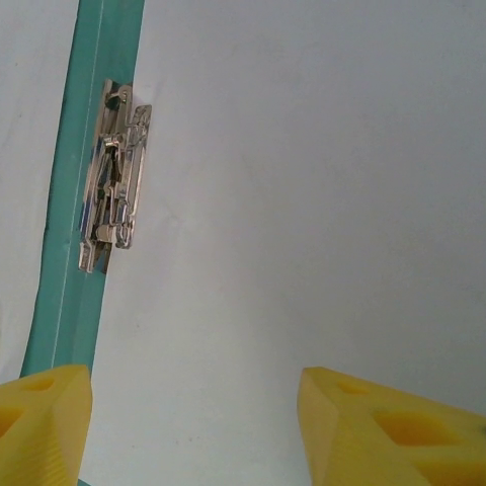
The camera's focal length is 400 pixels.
(1) From end to end, how long is the metal clip at <113, 179>?
[A] 1.7 inches
[B] 3.5 inches
Solution: [B]
(2) what depth is the metal clip at <113, 179> at
[A] 7.9 inches
[B] 4.2 inches
Solution: [A]
